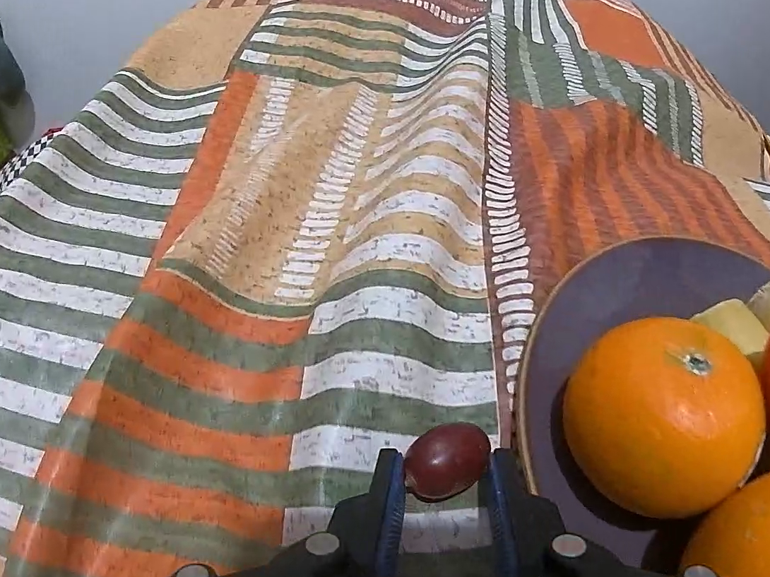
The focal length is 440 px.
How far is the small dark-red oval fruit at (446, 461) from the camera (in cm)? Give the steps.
Real span ≈ 2.0 cm
Edge pixels: (430, 429), (462, 492)
Span in the image = sqrt((462 - 430)^2 + (492 - 429)^2) = 71 px
Distance = focal length * real span / span in the image = 440 * 2.0 / 71 = 12.4 cm
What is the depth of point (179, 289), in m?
0.134
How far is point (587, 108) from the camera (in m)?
0.245
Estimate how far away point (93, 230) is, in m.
0.154
